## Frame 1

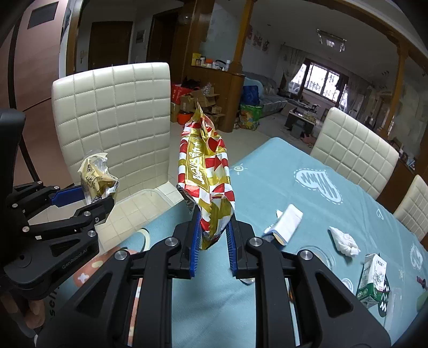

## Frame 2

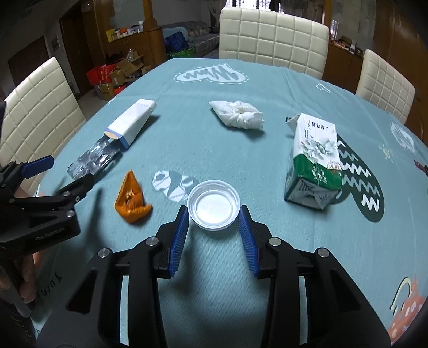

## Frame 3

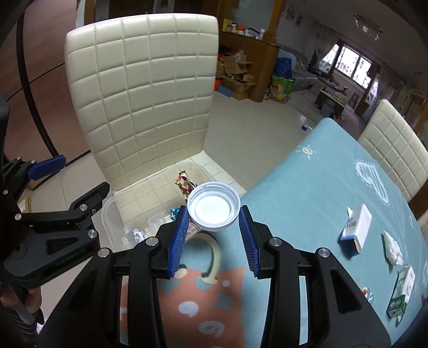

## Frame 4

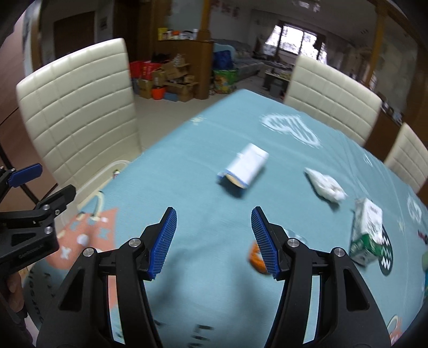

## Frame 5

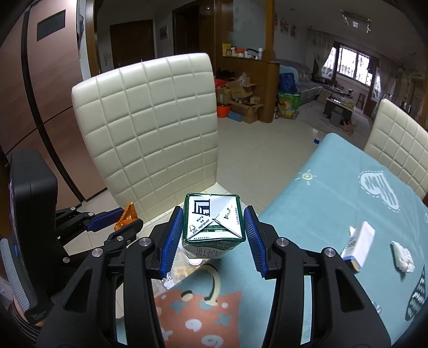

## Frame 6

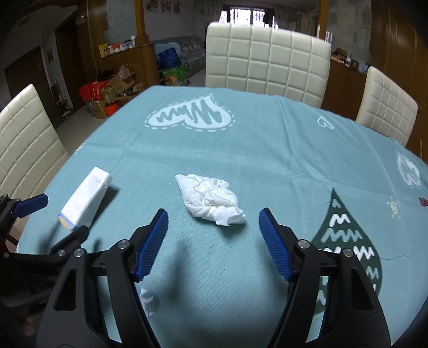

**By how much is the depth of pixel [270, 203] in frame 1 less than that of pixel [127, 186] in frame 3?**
0.208 m

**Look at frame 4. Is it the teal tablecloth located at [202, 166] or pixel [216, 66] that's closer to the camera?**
the teal tablecloth located at [202, 166]

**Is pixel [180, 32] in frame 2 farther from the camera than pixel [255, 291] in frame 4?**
yes

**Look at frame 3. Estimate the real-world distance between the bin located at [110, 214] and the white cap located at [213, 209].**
~0.288 m

